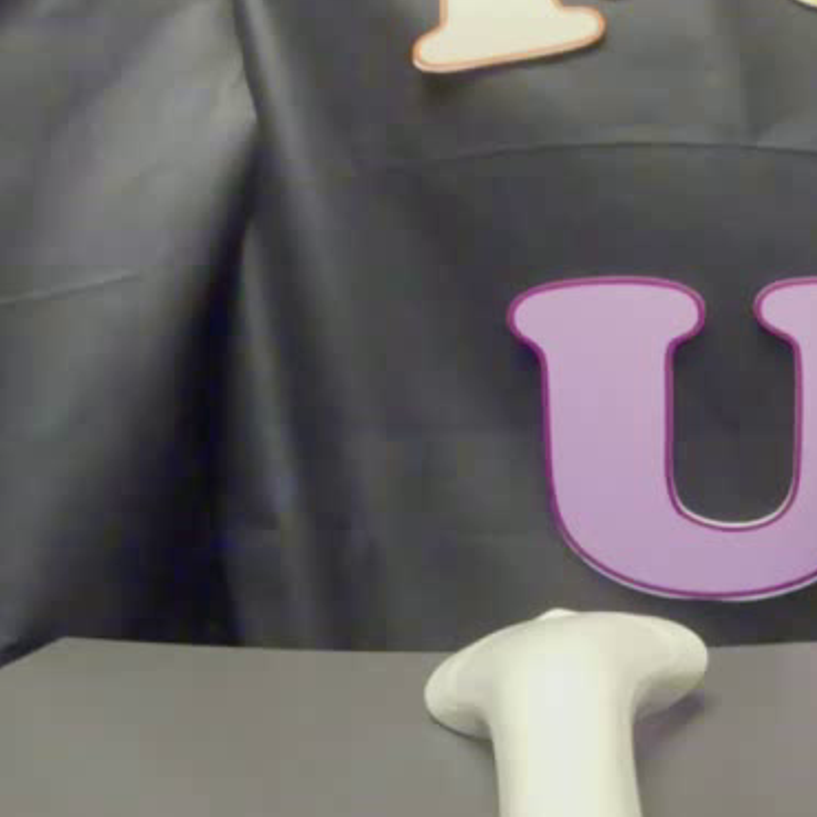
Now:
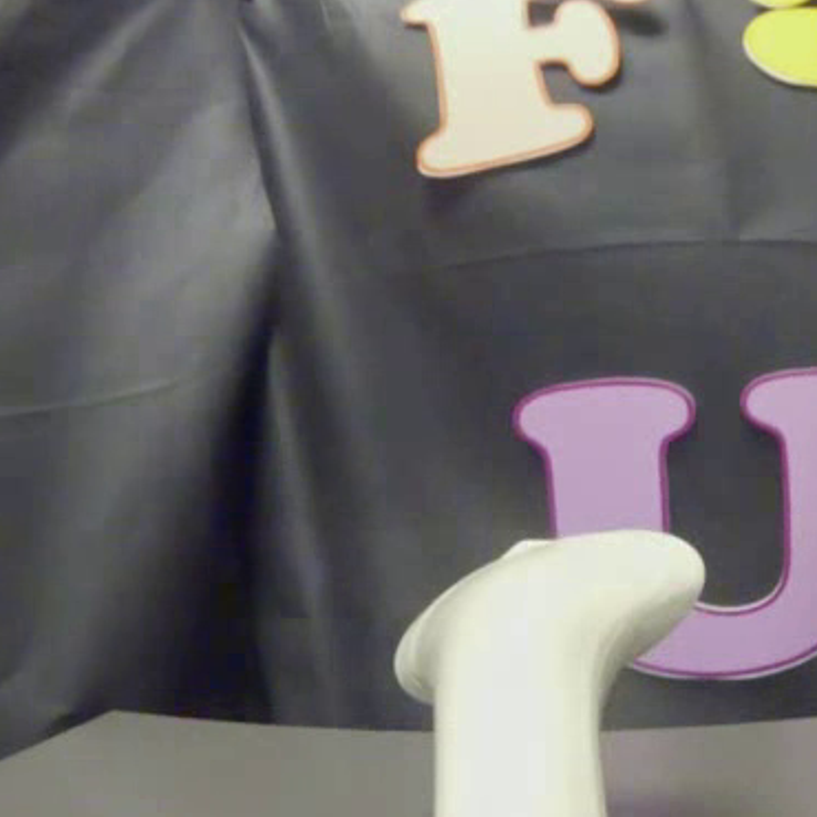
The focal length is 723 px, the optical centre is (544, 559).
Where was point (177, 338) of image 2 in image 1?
[146, 227]
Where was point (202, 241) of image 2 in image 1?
[176, 133]
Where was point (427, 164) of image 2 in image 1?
[423, 59]
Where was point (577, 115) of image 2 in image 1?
[588, 18]
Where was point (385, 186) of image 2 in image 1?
[376, 81]
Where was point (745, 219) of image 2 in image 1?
[763, 126]
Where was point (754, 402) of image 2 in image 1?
[768, 309]
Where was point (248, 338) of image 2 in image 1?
[221, 229]
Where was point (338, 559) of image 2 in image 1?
[313, 465]
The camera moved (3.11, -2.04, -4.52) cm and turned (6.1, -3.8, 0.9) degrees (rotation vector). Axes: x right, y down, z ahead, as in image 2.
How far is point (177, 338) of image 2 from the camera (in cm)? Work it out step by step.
Same point in image 1: (146, 227)
Lens distortion: too large to triangulate
Estimated depth ≈ 48.3 cm
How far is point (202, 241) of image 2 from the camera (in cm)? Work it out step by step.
Same point in image 1: (176, 133)
Lens distortion: too large to triangulate
Estimated depth ≈ 50.4 cm
